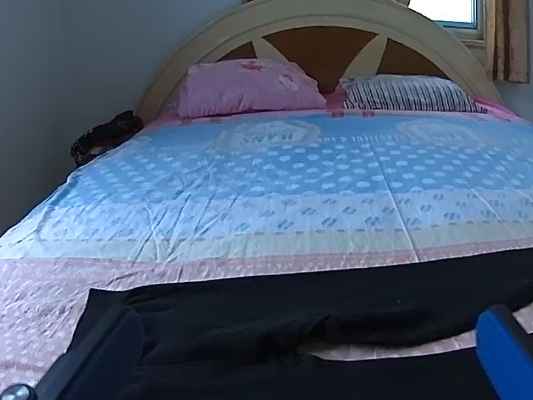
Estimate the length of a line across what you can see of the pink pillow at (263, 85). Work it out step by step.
True size ≈ 61.3 cm
Edge pixels: (174, 92), (316, 82)
Apparent size = √((316 - 174)² + (92 - 82)²) = 142 px
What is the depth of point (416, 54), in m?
1.910
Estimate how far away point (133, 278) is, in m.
0.532
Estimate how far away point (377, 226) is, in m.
0.664
